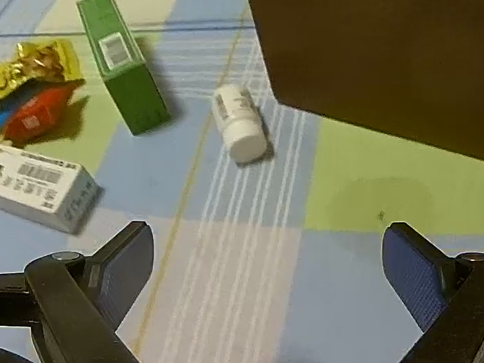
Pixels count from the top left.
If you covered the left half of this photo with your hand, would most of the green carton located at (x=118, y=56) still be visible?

no

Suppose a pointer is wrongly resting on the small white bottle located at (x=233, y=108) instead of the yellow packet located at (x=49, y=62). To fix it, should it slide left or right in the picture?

left

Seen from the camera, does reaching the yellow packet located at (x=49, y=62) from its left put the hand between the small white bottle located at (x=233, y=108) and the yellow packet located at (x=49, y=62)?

no

